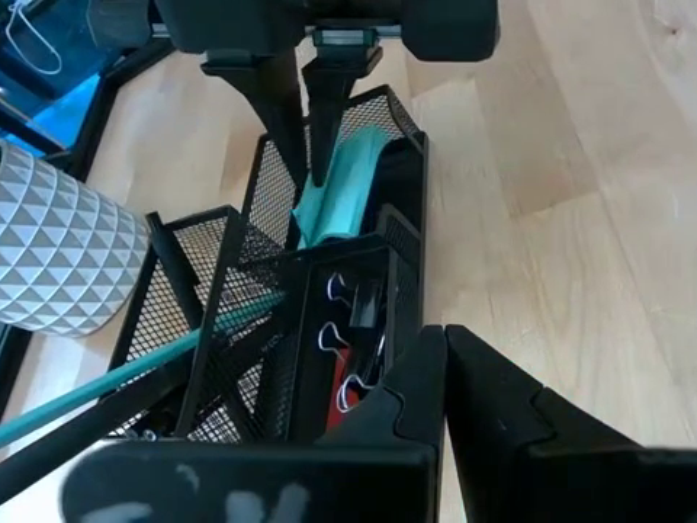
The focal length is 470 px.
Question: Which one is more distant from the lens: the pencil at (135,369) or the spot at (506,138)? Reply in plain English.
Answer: Comparing how far the pencil at (135,369) and the spot at (506,138) are from the camera, the farther is the spot at (506,138).

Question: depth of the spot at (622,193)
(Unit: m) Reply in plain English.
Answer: From the lens, the spot at (622,193) is about 0.226 m away.

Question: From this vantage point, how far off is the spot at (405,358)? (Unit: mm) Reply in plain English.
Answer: The camera sees the spot at (405,358) at a depth of 84 mm.

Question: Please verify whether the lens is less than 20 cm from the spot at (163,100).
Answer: no

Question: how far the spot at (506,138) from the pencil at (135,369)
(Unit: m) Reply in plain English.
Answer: The straight-line distance between the spot at (506,138) and the pencil at (135,369) is 0.234 m.

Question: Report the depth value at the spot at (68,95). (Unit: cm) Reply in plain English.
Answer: Looking through the camera, the spot at (68,95) is about 329.5 cm away.

